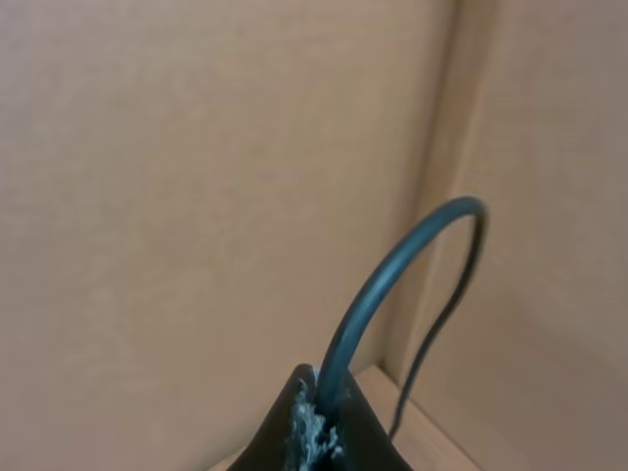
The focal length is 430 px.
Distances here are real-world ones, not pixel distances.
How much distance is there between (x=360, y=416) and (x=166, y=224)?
35.2cm

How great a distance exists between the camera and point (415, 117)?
0.50 meters

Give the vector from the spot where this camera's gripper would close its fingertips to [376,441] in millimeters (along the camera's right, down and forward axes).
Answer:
(7, -4, -34)

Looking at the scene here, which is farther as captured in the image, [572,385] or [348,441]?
[572,385]

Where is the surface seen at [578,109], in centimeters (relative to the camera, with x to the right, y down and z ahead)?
(22.7, -10.8, 35.3)

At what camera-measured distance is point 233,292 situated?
0.47 metres

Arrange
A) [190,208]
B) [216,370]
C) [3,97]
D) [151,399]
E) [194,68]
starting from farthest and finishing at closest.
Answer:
[216,370], [151,399], [190,208], [194,68], [3,97]

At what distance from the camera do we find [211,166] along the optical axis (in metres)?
0.39

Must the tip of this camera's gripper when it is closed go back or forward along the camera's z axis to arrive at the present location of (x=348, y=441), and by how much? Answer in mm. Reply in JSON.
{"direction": "back", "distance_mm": 34}

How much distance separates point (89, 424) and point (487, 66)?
21.40 inches

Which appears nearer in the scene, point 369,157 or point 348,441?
point 348,441

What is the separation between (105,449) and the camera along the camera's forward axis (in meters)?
0.47

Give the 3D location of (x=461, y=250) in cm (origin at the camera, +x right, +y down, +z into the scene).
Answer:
(17.4, 1.8, 49.7)

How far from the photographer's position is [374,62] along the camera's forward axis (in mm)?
433

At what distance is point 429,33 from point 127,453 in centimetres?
58.1

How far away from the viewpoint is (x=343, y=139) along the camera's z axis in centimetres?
46.0

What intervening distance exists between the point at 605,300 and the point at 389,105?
28.9 cm

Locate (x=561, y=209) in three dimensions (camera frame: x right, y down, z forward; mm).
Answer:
(231, -24, 387)

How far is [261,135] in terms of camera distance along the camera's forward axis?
15.73 inches

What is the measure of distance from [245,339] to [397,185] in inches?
10.68

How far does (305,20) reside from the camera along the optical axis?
0.37m

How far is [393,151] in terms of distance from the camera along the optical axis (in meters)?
0.51

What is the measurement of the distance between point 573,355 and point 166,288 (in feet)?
1.35

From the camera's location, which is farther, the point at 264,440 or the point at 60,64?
the point at 60,64

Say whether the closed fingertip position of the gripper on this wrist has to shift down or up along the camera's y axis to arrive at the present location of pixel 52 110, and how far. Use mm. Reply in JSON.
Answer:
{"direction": "up", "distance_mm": 119}

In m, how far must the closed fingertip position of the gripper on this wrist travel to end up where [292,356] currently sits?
0.52

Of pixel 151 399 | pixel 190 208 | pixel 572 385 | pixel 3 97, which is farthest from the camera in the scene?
pixel 151 399
